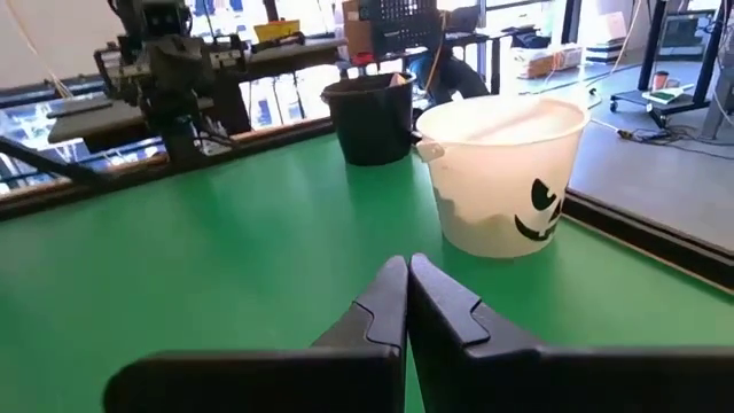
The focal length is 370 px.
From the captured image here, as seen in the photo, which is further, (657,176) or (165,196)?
(657,176)

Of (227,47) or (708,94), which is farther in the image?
(708,94)

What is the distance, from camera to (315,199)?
49.7 centimetres

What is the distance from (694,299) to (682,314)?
0.021 metres

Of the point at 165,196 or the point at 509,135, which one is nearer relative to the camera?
the point at 509,135

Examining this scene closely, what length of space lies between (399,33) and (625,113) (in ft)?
7.076

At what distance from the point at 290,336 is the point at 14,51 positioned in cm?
305.9

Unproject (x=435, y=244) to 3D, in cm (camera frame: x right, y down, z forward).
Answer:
(6.1, 3.7, 37.1)

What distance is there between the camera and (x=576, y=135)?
290 mm

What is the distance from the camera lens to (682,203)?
6.312ft

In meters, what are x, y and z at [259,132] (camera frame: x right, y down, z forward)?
(-0.235, -0.155, 0.772)

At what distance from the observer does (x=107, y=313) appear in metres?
0.334

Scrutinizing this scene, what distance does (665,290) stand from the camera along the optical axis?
0.919ft

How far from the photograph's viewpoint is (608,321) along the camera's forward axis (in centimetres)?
26.2

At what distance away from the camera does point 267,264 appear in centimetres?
37.6

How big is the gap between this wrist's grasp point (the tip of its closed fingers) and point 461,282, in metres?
0.223

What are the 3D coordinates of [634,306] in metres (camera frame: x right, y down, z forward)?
(0.192, 0.073, 0.271)

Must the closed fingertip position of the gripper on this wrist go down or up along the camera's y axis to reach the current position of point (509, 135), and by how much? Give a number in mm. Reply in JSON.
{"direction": "up", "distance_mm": 96}

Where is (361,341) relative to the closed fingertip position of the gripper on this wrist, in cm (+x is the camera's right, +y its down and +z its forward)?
(-1.2, 0.3, -5.0)

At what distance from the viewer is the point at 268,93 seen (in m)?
3.407

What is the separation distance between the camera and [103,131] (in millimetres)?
970

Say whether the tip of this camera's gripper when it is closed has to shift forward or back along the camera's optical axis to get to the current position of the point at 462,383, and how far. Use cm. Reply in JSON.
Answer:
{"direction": "back", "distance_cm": 5.0}

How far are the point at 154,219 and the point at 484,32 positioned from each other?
3.639 meters

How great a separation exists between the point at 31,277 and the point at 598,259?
1.893ft

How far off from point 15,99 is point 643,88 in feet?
17.175

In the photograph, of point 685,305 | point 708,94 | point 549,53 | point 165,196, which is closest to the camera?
point 685,305

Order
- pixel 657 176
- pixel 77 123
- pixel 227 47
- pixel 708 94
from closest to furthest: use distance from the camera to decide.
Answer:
pixel 227 47
pixel 77 123
pixel 657 176
pixel 708 94
